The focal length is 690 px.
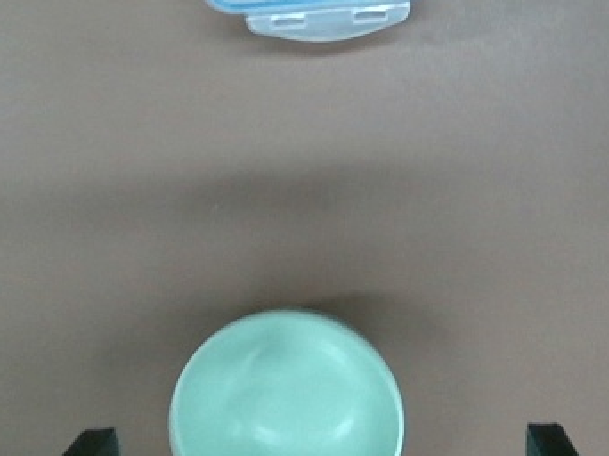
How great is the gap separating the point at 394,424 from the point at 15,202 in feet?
0.888

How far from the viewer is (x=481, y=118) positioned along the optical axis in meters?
0.402

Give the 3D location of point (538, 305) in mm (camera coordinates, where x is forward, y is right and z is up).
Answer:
(419, 146, -48)

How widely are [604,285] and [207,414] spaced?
0.256 meters

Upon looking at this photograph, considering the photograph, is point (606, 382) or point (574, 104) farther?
point (606, 382)

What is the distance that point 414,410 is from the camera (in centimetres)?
44.4

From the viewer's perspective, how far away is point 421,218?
1.373ft

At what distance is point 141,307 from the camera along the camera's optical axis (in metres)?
0.452

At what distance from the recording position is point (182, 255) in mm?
442

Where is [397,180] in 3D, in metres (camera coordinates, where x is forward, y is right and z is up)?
(0.416, 0.057, 0.029)

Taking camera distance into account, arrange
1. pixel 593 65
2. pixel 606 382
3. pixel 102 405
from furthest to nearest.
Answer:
pixel 102 405 > pixel 606 382 > pixel 593 65

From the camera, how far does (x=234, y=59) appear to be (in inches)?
16.28

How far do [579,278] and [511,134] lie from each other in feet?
0.325

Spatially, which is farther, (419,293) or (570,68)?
(419,293)

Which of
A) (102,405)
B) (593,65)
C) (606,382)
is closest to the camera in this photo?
(593,65)

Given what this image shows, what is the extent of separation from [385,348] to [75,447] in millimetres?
310

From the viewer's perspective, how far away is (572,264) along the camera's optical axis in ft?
1.351

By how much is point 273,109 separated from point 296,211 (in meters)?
0.063

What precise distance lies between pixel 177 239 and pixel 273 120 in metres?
0.096

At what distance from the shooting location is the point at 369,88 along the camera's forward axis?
1.335 feet

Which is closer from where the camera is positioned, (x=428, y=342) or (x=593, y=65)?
(x=593, y=65)

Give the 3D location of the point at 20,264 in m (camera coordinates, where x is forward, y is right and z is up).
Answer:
(0.455, -0.179, -0.022)

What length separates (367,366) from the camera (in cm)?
41.8
